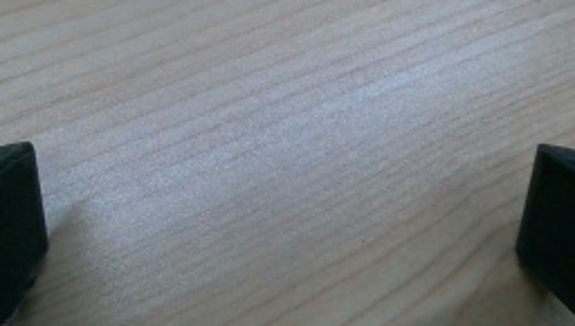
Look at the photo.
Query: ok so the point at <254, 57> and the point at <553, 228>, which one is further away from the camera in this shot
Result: point at <254, 57>
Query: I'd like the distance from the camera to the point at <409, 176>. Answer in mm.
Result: 109
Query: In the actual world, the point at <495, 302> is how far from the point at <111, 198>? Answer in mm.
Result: 79
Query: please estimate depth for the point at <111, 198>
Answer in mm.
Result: 100
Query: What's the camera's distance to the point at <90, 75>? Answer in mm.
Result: 110
